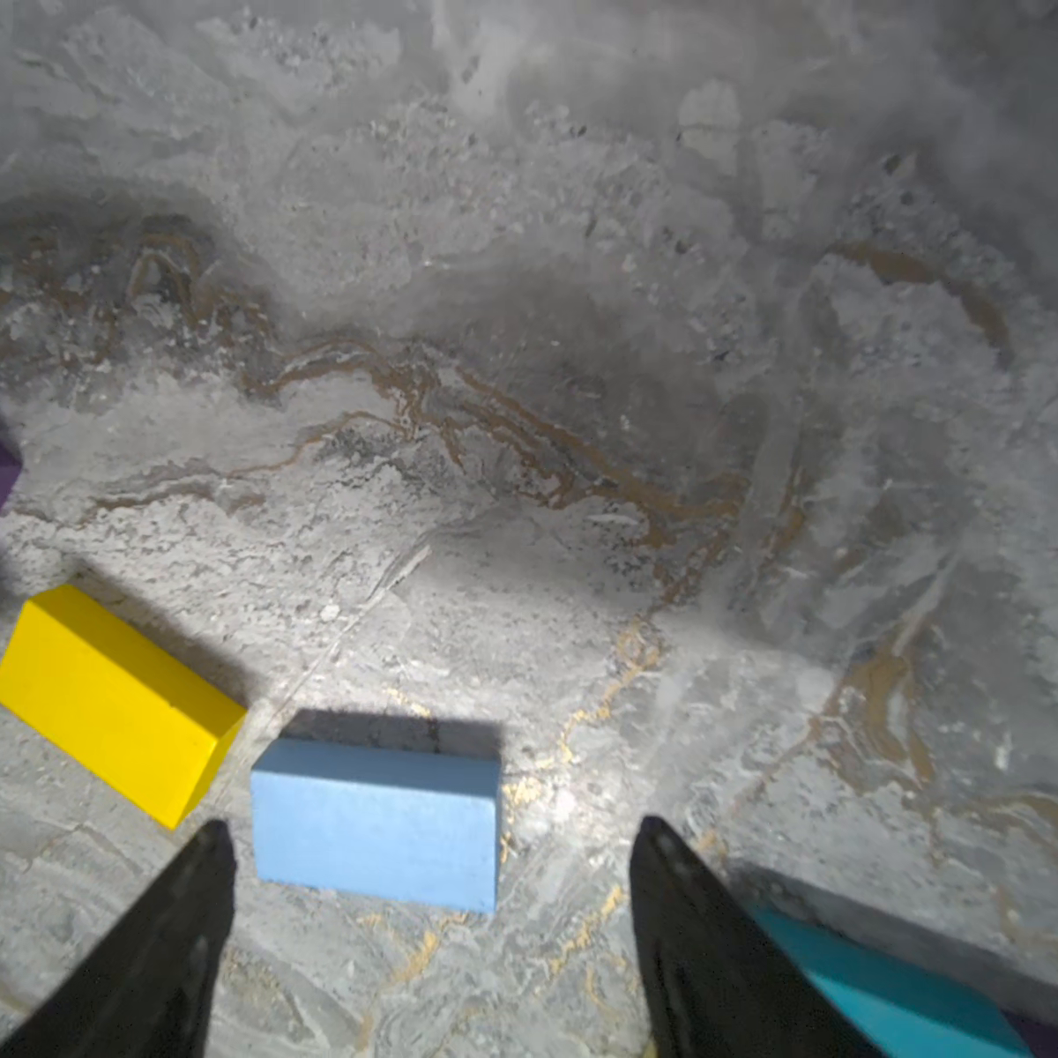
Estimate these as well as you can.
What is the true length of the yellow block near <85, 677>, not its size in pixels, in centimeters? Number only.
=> 6.1
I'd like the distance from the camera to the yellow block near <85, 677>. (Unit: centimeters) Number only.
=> 14.6
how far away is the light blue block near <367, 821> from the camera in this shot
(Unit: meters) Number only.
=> 0.138
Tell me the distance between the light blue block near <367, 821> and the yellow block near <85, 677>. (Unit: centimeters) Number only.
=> 7.7
